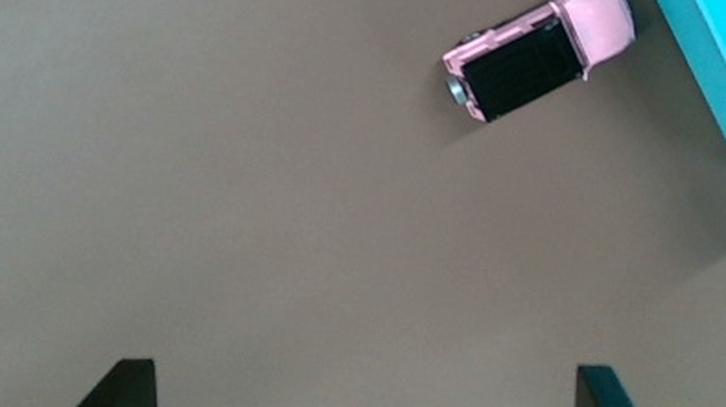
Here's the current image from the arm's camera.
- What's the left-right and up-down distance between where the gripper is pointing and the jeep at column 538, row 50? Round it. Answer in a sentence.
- Move the gripper 9 centimetres to the right and 7 centimetres up.
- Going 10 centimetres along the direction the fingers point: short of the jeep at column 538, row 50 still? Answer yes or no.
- yes
